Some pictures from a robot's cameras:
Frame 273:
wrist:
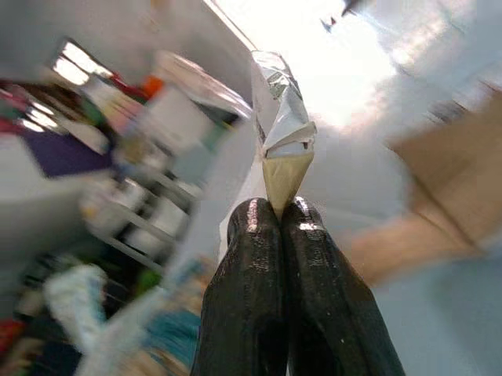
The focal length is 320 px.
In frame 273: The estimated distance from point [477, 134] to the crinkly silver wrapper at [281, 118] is 4.4 inches.
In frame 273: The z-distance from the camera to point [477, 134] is 5.7 inches.
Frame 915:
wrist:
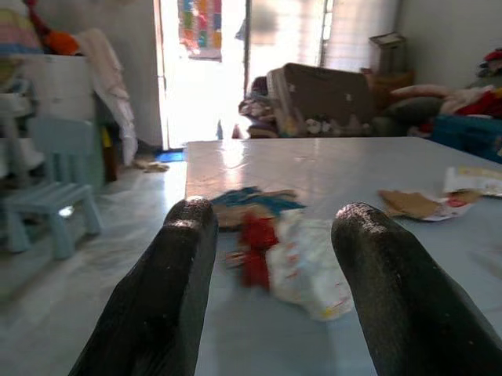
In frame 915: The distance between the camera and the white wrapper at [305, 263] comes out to 11.3 inches.
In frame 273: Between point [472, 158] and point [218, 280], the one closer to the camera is point [218, 280].
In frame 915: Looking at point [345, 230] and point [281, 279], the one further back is point [281, 279].
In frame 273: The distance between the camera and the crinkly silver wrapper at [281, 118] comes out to 3.3 inches.
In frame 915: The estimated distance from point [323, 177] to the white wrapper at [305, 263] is 14.1 inches.
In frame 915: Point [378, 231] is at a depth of 3.2 inches.
